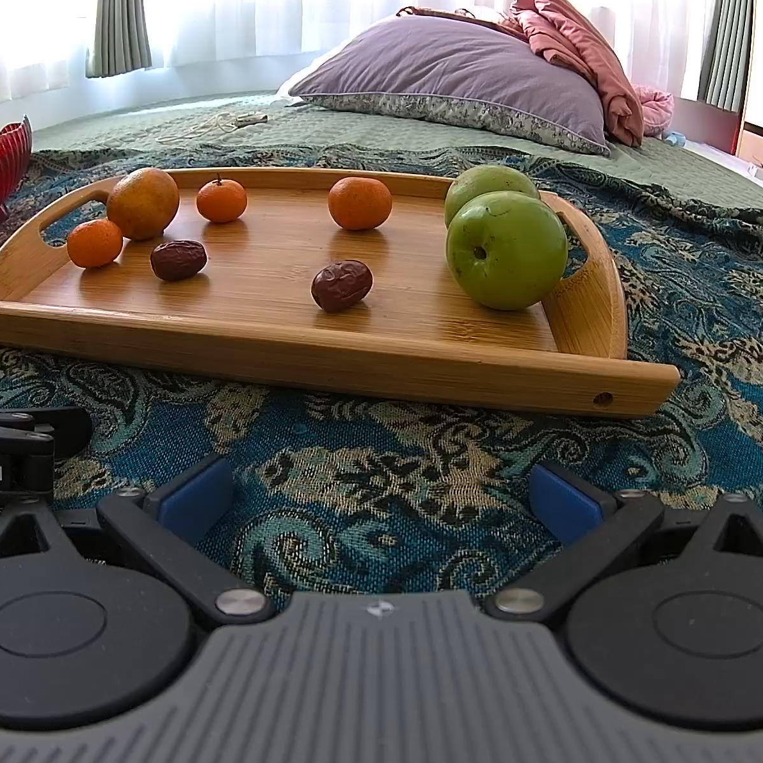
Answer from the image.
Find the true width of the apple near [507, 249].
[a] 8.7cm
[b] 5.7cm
b
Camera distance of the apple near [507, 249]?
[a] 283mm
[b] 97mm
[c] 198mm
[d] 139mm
c
